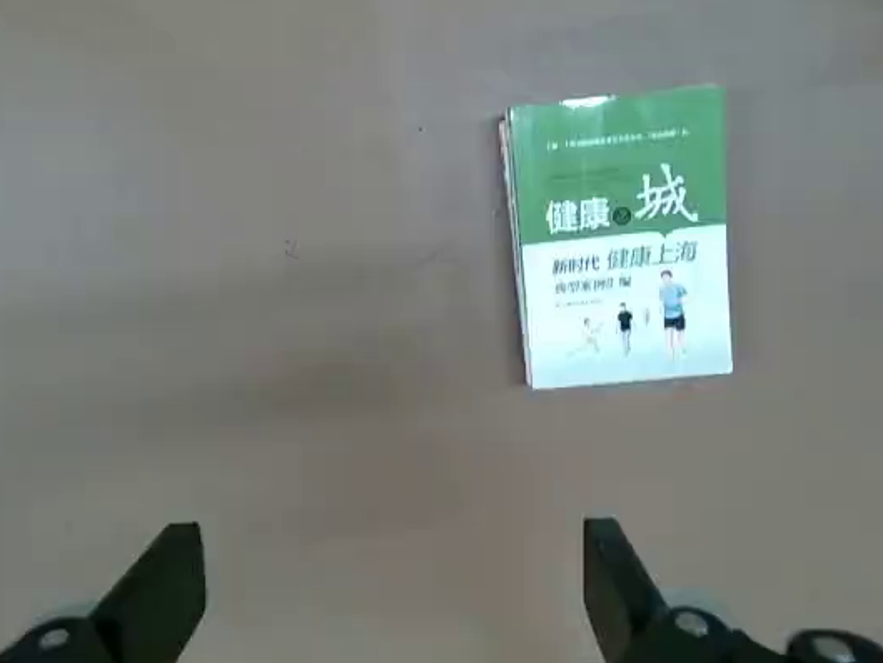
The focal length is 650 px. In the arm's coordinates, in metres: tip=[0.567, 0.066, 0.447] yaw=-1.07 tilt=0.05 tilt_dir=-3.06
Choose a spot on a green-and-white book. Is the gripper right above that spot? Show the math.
Green-and-white book: at (620, 236)
Spot straight below the gripper: (436, 280)
Offset right in the picture ≈ 0.153 m
Offset up in the picture ≈ 0.043 m
Picture right, in the arm's axes = (cos(yaw), sin(yaw)) = (cos(-1.07), sin(-1.07)) = (0.480, -0.877)
Picture up, in the arm's axes = (-sin(yaw), cos(yaw)) = (0.877, 0.480)
Move = offset right × picture right + offset up × picture up = 0.153 × (0.480, -0.877) + 0.043 × (0.877, 0.480) = (0.111, -0.114) m
New position = tip + move = (0.567, 0.066) + (0.111, -0.114) = (0.678, -0.048) m
Length of the move = √(0.111² + (-0.114)²) = 0.159 m
Lined up (within 0.02 m)? 0.159 ≥ 0.02, so no
